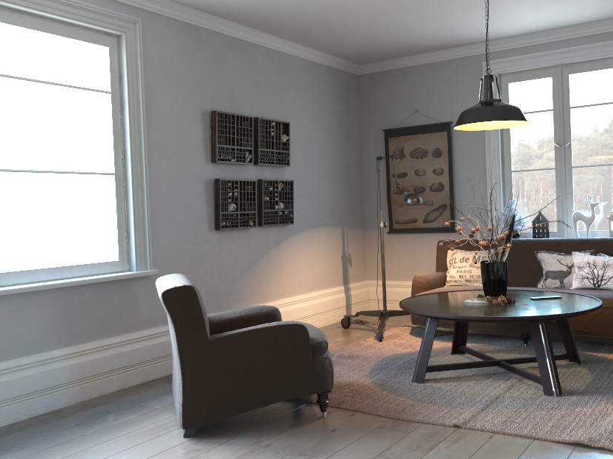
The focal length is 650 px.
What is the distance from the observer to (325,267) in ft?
21.7

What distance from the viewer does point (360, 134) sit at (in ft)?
23.9

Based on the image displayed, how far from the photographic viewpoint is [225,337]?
3402 millimetres

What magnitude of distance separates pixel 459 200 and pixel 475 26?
1.76 meters

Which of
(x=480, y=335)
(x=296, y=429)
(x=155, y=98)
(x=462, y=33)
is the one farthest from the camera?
(x=462, y=33)

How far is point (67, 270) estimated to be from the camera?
165 inches

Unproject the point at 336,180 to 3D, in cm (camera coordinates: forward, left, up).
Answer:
(683, -31, 51)

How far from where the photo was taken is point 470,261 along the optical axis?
576cm

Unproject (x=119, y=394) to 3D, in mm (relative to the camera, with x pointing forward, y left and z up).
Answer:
(4297, 1217, -1078)

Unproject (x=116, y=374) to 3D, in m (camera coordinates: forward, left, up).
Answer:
(4.41, 1.27, -0.97)

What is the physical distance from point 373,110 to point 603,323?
348 centimetres

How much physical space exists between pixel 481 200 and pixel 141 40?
3641mm

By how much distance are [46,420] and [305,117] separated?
12.1 ft

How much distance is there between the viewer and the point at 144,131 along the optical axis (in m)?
4.64

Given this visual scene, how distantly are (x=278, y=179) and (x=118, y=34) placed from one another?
1904 mm

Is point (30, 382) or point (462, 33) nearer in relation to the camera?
point (30, 382)

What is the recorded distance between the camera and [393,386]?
413 cm

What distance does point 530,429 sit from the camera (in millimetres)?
3226

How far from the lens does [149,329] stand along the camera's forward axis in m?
4.68

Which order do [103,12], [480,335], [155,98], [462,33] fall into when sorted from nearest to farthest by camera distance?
[103,12] < [155,98] < [480,335] < [462,33]

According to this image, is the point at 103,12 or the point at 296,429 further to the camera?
the point at 103,12

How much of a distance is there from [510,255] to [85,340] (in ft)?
11.8

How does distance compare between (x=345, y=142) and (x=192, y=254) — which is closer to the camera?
(x=192, y=254)
